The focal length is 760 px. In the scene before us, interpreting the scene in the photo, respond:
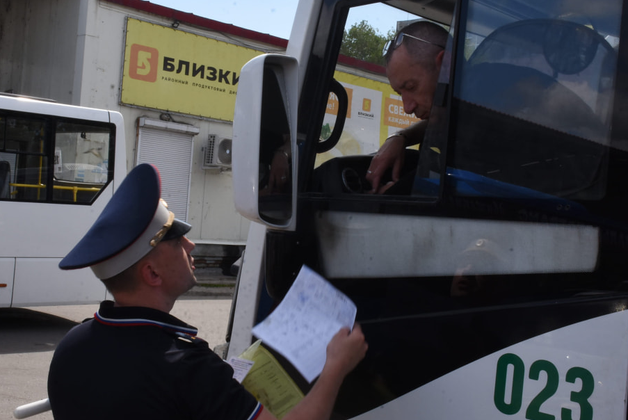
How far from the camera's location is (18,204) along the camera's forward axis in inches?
382

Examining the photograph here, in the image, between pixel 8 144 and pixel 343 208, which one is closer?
pixel 343 208

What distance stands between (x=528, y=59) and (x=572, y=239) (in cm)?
46

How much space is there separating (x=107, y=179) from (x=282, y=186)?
8904 millimetres

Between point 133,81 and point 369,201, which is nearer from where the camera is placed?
point 369,201

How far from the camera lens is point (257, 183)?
2047 millimetres

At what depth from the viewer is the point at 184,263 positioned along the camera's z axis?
79.0 inches

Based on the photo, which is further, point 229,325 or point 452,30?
point 229,325

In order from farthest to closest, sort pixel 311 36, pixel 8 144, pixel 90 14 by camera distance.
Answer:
pixel 90 14, pixel 8 144, pixel 311 36

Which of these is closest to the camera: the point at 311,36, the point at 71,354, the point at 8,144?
the point at 71,354

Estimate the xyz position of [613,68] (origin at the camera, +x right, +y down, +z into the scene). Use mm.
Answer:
(654, -310, 1691)

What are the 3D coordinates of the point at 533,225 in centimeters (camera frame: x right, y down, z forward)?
(51, 4, 178)

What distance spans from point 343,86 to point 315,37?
0.27 m

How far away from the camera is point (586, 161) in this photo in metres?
1.73

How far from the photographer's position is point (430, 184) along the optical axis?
6.58 ft

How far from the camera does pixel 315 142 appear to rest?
94.0 inches

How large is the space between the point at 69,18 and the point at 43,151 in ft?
19.8

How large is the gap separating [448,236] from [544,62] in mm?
475

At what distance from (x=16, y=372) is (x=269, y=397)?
6.44m

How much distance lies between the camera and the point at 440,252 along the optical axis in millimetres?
1901

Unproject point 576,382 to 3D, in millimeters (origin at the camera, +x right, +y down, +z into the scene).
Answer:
(547, 359, 1608)

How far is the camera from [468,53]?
199cm

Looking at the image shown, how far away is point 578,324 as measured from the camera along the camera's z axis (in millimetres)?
1631
